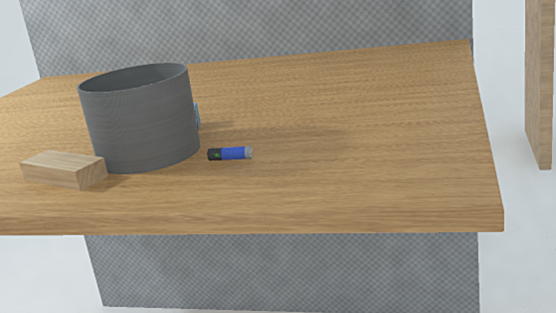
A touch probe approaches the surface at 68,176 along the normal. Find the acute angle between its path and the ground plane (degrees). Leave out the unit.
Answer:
0
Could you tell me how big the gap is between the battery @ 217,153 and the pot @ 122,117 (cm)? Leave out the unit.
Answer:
3.9
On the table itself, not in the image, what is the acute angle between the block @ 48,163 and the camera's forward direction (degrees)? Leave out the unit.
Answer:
54
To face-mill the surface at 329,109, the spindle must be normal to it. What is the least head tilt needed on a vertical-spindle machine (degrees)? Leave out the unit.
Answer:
0
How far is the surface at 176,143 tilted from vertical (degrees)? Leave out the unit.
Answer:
1
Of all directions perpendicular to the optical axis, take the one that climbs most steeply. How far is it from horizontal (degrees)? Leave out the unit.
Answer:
69
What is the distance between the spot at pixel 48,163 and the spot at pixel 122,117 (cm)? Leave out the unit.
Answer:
14.1
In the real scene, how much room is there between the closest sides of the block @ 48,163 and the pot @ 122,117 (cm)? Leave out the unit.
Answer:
0.9
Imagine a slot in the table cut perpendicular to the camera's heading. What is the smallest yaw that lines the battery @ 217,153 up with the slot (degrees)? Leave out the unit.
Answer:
12
